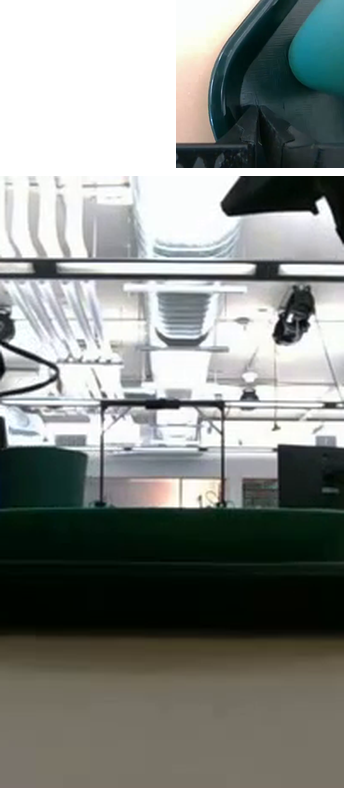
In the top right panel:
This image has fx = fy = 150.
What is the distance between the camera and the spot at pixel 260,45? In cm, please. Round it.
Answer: 12 centimetres.
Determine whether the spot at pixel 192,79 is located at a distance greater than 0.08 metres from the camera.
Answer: Yes.
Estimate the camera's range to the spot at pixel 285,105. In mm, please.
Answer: 127 millimetres.
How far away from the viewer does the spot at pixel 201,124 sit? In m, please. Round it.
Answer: 0.11 metres.
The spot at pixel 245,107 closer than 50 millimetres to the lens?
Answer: No.
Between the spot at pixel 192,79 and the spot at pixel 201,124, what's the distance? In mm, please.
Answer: 36 millimetres.
